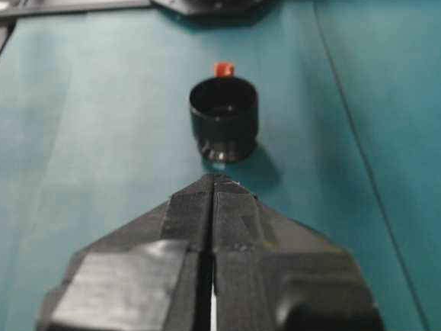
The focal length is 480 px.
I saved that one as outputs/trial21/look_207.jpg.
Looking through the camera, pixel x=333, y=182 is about 47.4 centimetres away.
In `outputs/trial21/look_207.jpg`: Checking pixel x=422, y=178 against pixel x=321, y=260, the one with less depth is pixel x=321, y=260.
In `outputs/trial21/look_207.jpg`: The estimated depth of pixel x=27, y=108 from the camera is 59.5 centimetres.
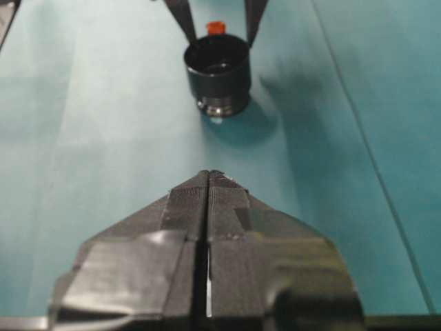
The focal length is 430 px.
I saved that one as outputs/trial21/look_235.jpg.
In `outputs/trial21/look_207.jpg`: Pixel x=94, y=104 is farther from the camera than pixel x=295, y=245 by 52.1 centimetres.
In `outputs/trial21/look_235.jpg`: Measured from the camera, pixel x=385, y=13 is 58.1 centimetres away.
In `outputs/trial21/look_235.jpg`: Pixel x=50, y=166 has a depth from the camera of 47.0 centimetres.
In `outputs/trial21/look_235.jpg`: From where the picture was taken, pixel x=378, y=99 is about 48.4 centimetres away.
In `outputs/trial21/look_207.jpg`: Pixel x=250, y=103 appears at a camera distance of 50.4 centimetres.
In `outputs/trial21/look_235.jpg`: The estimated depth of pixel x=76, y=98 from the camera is 53.6 centimetres.
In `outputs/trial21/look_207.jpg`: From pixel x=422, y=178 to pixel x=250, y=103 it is 19.0 centimetres.
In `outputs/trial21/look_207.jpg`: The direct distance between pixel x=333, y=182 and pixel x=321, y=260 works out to 42.3 centimetres.
